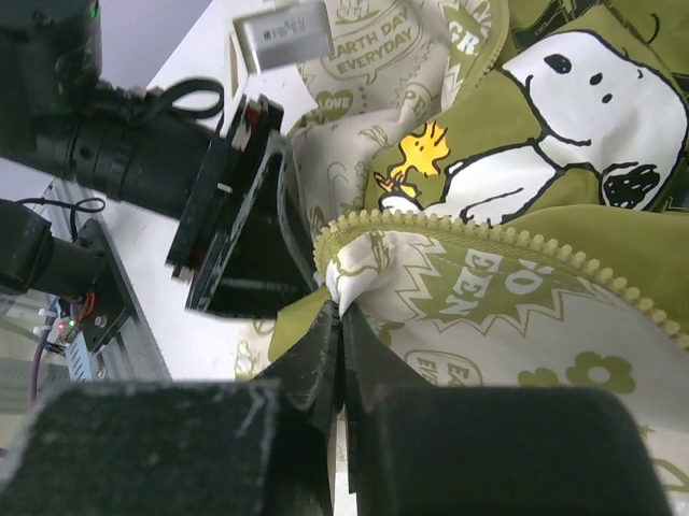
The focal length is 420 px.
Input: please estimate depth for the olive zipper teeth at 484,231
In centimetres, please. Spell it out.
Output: twelve centimetres
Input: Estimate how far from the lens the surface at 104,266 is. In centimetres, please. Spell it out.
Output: forty-eight centimetres
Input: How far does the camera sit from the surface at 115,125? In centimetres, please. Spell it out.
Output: twenty centimetres
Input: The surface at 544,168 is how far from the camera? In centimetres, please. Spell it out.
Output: twenty centimetres
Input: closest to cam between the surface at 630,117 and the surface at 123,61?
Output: the surface at 630,117
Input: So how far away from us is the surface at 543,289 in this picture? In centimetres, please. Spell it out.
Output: thirteen centimetres
